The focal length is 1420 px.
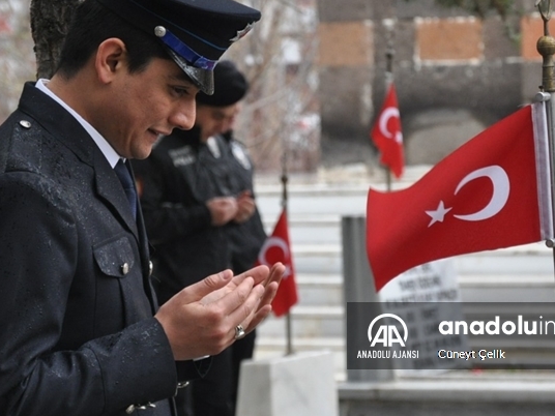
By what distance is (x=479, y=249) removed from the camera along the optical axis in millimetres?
3684

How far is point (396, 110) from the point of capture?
936cm

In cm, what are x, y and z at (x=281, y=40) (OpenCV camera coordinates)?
(5, -228, 1943)

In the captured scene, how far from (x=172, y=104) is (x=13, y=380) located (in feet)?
2.10

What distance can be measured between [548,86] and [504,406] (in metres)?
4.90

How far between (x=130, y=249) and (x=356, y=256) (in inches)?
237

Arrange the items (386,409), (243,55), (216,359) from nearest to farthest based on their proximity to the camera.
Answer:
(216,359) < (386,409) < (243,55)

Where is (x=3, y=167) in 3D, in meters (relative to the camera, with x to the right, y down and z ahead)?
(-0.51, -0.08, 2.63)

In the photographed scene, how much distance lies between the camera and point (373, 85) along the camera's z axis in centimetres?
1394

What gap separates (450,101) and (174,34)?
1112 centimetres

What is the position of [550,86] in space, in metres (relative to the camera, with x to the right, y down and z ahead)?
(0.67, -0.30, 3.51)

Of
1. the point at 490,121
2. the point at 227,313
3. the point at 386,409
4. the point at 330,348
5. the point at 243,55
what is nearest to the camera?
the point at 227,313

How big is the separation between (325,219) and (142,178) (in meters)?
5.63

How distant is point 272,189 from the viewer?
13.8m

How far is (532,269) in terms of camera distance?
11.1 metres

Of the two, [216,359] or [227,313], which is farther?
[216,359]

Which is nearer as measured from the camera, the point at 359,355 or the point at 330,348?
the point at 359,355

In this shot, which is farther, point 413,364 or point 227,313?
point 413,364

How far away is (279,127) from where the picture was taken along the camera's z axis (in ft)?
65.4

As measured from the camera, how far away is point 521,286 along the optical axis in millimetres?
10725

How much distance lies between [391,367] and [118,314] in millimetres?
5750

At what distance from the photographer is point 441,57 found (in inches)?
538

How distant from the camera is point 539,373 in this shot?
9216 mm
